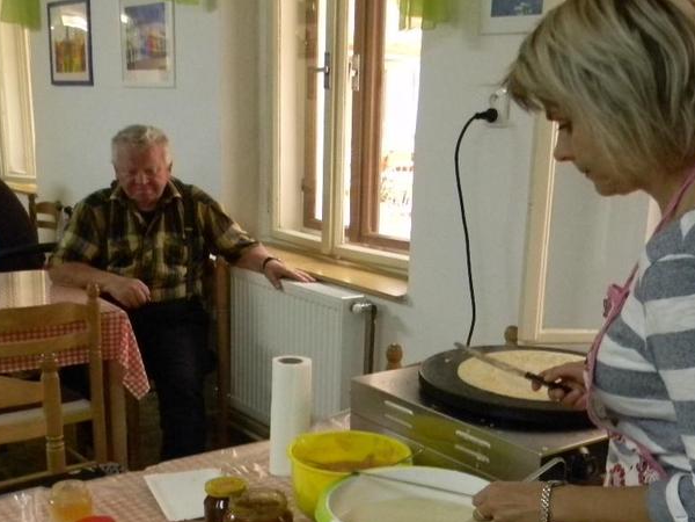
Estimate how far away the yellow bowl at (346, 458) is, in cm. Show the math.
Opposite edges: (296, 505), (404, 443)
True span ≈ 18.5 cm
Span in pixels = √((404 - 296)² + (505 - 443)²) = 125 px
Focal length ≈ 840 px
Distance = focal length × true span / span in pixels = 840 × 18.5 / 125 = 124.3 cm
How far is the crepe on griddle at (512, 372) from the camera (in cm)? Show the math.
Opposite edges: (472, 351), (581, 360)
True span ≈ 17.1 cm
Span in pixels = √((581 - 472)² + (360 - 351)²) = 109 px
Distance = focal length × true span / span in pixels = 840 × 17.1 / 109 = 131.8 cm
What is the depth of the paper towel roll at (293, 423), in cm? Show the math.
Opposite edges: (293, 355), (288, 476)
True span ≈ 19.2 cm
Span in pixels = √((293 - 288)² + (476 - 355)²) = 121 px
Distance = focal length × true span / span in pixels = 840 × 19.2 / 121 = 133.3 cm
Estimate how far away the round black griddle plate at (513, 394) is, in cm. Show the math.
Opposite edges: (429, 404), (584, 410)
True span ≈ 21.6 cm
Span in pixels = √((584 - 429)² + (410 - 404)²) = 155 px
Distance = focal length × true span / span in pixels = 840 × 21.6 / 155 = 117.1 cm
